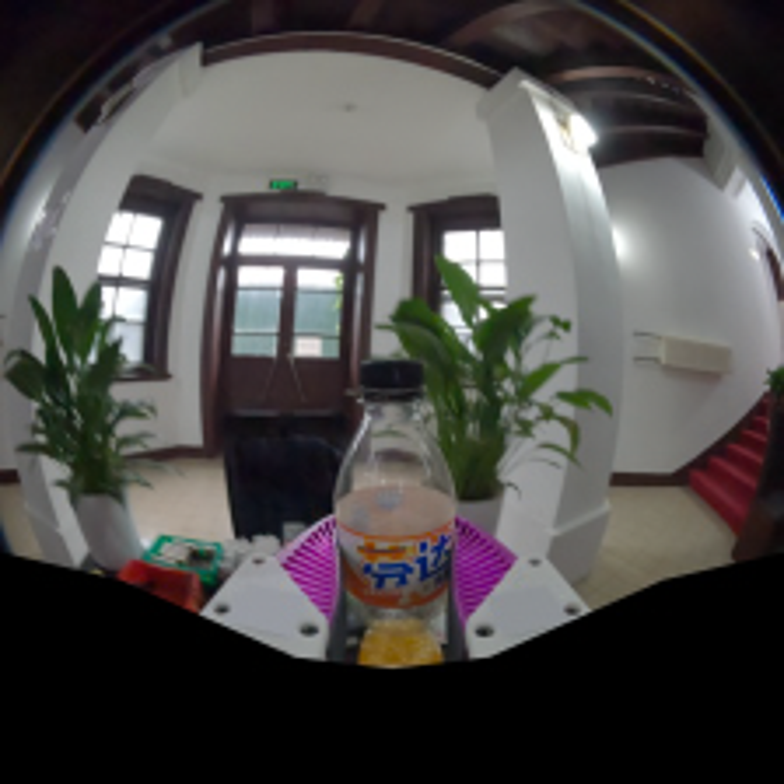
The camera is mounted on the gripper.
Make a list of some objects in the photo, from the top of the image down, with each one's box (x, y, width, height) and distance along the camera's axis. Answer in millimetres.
- green potted plant: [378, 256, 234, 276]; 540 mm
- brown wooden door: [224, 259, 122, 154]; 3458 mm
- black chair: [224, 434, 119, 105]; 836 mm
- green box: [144, 536, 80, 52]; 345 mm

